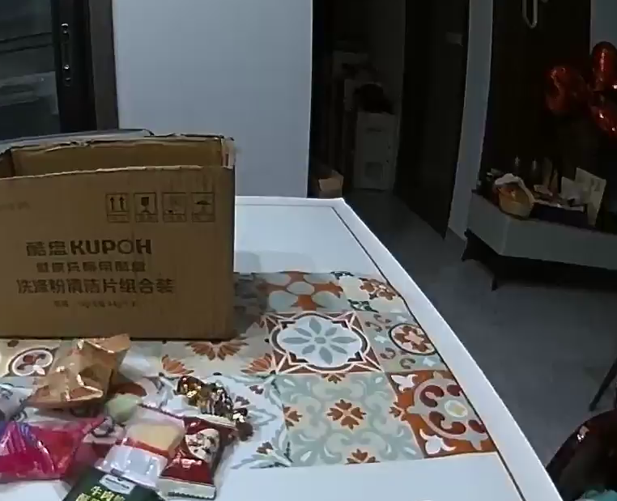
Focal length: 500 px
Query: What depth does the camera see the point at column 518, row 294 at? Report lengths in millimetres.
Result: ~2365 mm.
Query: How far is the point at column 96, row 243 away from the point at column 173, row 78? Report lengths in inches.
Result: ~47 in.
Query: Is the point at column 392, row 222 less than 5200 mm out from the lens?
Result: Yes.
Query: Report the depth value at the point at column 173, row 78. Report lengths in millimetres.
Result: ~1416 mm.
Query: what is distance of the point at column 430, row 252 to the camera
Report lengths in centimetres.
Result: ~271 cm.
